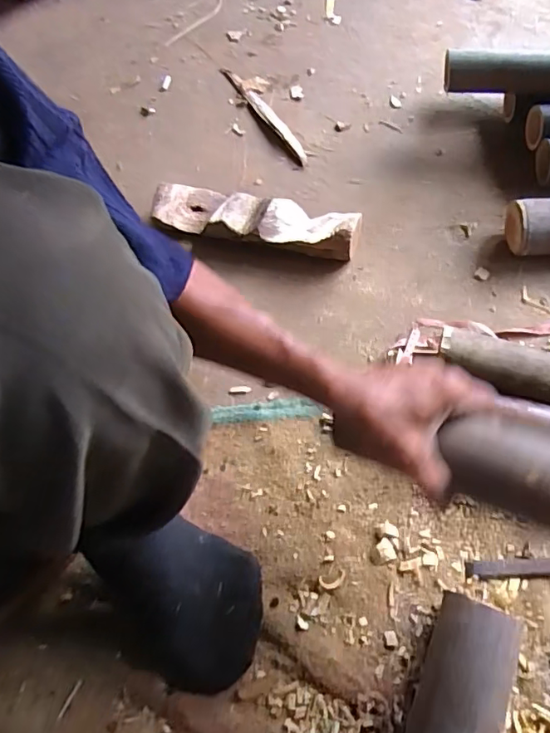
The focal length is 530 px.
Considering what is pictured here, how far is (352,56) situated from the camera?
0.931 metres

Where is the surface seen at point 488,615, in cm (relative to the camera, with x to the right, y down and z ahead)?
(18.9, 21.5, 47.5)

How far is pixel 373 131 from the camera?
85.0 cm

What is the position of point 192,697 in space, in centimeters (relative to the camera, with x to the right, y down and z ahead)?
(-7.1, 30.2, 55.4)

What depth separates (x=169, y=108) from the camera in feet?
3.016

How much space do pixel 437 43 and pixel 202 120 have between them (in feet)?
1.546

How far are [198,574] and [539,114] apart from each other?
0.753 meters

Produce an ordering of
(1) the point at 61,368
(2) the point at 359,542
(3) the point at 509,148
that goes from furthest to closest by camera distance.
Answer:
(3) the point at 509,148 → (2) the point at 359,542 → (1) the point at 61,368

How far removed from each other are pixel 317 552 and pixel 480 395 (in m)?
0.256

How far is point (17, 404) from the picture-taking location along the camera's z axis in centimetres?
17.2

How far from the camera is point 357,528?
0.589 m

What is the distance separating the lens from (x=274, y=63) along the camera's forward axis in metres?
0.948

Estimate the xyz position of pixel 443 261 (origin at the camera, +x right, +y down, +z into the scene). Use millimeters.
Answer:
(240, -151, 719)

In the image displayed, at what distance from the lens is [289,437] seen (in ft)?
2.106

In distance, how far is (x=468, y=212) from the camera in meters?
0.745

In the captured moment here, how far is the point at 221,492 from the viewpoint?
0.634 meters

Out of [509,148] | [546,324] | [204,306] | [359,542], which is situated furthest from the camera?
[509,148]

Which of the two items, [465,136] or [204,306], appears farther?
[465,136]

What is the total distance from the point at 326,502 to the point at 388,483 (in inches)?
2.80

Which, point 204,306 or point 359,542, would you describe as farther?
point 359,542

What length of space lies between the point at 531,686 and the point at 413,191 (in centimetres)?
63.4

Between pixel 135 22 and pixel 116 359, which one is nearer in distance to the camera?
pixel 116 359

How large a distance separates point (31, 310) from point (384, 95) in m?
0.884
